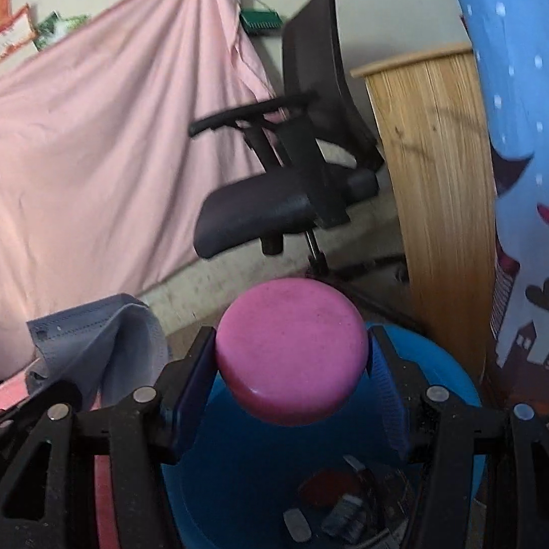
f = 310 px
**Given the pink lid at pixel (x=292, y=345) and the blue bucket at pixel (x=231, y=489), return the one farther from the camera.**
The blue bucket, by depth.

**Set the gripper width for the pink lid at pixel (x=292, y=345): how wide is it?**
I'd say 5.1 centimetres.

